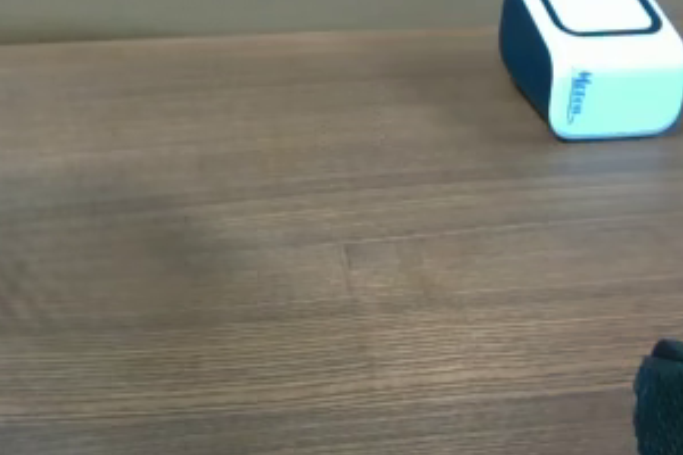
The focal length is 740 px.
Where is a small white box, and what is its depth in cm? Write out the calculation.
Position in the image: (593, 53)
Endpoints: (499, 44), (681, 44)
Span in the image = 681 − 499 = 182 px
True span ≈ 11.9 cm
Depth = focal length × true span ÷ span in the image = 740 × 11.9 ÷ 182 = 48.4 cm
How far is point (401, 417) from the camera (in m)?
0.293
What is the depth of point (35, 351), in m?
0.325
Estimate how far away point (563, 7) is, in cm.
48.0
